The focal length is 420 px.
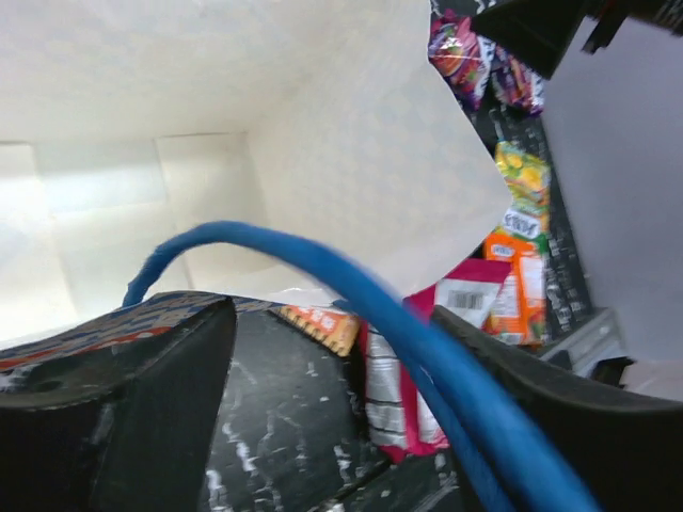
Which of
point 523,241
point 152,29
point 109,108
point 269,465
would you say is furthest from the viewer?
point 523,241

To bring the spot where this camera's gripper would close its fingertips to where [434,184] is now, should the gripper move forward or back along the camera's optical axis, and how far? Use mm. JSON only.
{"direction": "forward", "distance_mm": 71}

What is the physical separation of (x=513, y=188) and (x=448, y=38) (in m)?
0.238

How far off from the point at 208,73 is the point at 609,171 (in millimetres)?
743

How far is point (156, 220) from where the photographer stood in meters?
0.371

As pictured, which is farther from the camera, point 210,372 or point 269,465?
point 269,465

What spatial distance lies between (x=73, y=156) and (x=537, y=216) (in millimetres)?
635

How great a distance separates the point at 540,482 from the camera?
0.067 metres

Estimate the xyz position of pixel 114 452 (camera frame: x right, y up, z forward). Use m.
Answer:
(-0.036, -0.032, 0.069)

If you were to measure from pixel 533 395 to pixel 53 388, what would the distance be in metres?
0.082

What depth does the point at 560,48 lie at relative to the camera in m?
0.295

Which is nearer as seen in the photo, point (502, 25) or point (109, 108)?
point (109, 108)

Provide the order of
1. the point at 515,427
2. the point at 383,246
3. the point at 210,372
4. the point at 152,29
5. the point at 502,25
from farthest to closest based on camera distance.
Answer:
the point at 502,25 > the point at 383,246 > the point at 152,29 > the point at 210,372 > the point at 515,427

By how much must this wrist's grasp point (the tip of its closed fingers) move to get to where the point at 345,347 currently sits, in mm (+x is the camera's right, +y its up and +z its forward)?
(14, -76, 302)

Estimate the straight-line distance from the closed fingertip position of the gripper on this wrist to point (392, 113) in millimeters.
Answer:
135

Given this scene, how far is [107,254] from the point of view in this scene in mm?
346

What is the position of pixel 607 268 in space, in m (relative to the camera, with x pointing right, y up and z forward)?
(0.521, -0.018, 0.787)

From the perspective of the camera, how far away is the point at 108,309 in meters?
0.341

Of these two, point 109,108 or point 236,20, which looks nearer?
point 236,20

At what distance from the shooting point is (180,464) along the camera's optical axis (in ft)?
0.321

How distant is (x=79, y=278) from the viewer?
33.3 cm

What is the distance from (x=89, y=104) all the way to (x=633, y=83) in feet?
2.618

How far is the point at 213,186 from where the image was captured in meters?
0.407

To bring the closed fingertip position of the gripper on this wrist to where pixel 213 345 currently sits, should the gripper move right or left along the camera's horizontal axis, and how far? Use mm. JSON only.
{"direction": "left", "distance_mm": 34}

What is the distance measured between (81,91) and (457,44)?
19.06 inches

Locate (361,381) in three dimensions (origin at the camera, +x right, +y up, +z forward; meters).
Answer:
(0.031, -0.138, 0.471)

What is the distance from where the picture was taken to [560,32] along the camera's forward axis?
11.38 inches
